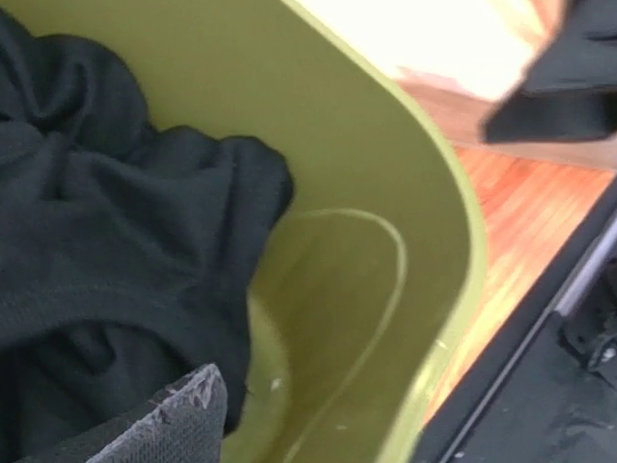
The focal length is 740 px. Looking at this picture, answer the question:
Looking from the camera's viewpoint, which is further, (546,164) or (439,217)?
(546,164)

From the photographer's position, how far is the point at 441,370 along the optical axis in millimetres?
222

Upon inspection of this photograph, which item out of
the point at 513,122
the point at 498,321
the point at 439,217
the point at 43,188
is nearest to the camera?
the point at 43,188

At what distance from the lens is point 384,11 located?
0.629 meters

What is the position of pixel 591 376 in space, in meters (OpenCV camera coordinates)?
(0.199, 0.102, 0.493)

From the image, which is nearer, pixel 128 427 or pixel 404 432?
pixel 128 427

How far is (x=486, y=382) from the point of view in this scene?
0.456 m

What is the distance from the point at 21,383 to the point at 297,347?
6.64 inches

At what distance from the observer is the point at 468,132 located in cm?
57.2

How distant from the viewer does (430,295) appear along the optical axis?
0.266 m

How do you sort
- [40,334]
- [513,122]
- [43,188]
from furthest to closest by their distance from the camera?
1. [513,122]
2. [43,188]
3. [40,334]

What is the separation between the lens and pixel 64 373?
20.9 cm

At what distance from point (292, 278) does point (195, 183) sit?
0.315ft

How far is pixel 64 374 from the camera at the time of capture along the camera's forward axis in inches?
8.24

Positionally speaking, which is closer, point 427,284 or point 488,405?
point 427,284

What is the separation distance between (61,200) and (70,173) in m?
0.014

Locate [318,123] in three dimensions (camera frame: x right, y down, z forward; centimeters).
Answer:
(0.6, -4.4, 31.4)

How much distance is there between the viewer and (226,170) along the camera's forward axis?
0.295 meters

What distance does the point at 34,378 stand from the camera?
215 millimetres

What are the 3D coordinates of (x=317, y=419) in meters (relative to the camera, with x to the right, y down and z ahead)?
(0.004, 0.075, 0.295)

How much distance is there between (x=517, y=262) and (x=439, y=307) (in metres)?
0.303

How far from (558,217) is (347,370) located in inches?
13.73

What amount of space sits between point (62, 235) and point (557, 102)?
0.988ft
